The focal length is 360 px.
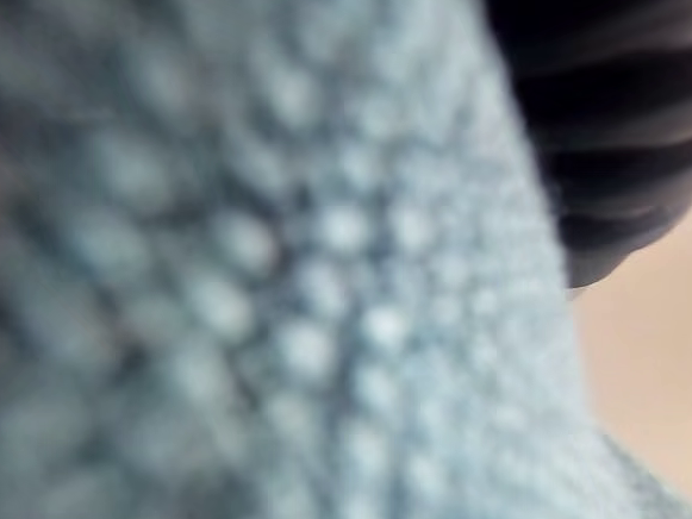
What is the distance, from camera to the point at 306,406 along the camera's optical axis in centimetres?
2.6

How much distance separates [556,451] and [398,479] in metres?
0.028

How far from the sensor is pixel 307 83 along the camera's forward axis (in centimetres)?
3.1

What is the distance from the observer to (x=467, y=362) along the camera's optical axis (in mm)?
70

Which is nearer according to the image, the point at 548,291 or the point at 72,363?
the point at 72,363

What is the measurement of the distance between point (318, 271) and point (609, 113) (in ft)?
0.192

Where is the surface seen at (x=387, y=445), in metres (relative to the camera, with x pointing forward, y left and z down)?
(0.065, -0.008, 0.035)

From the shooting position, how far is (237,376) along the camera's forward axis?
1.01 inches

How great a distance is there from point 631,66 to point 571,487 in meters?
0.067

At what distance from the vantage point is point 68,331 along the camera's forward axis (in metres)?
0.028

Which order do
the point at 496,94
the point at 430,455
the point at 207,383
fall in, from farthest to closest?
the point at 430,455, the point at 496,94, the point at 207,383

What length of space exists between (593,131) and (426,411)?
0.060 metres

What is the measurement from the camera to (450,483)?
0.060 meters

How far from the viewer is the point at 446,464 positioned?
2.72 inches

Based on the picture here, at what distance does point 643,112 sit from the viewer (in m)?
0.055

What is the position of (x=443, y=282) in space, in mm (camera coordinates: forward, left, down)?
(53, -15, 4)

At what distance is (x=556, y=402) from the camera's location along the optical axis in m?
0.067

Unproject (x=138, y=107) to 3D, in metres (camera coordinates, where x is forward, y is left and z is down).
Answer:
(0.024, 0.014, -0.010)

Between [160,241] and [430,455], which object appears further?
[430,455]

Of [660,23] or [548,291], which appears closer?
[660,23]

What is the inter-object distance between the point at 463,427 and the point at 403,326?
0.100ft

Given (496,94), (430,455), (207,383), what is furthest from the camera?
(430,455)
